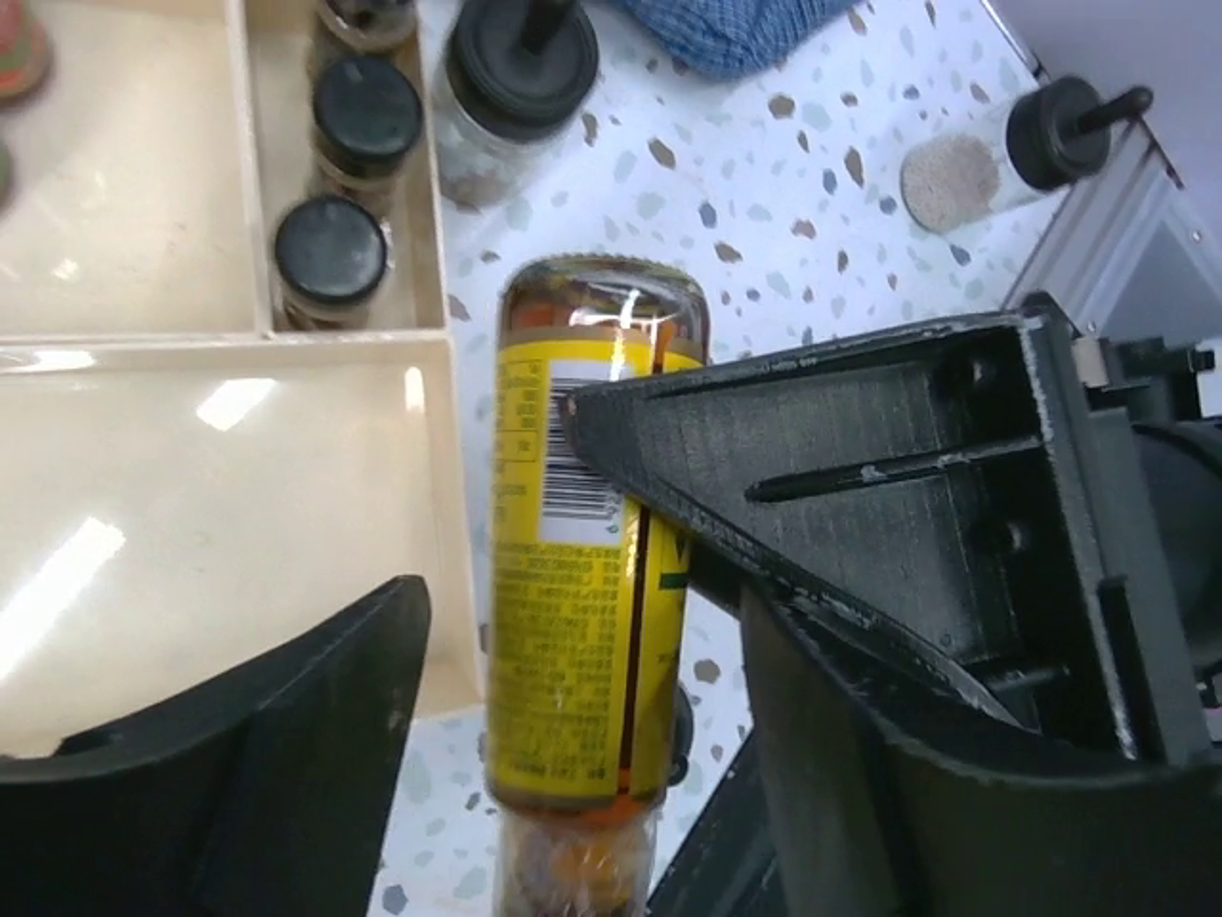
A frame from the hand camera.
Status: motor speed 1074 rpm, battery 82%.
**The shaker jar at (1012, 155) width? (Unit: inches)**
2.4

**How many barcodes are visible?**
Just one barcode.

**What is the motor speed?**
The motor speed is 1074 rpm.

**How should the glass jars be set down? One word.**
Gently

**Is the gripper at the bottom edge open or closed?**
The gripper at the bottom edge is open.

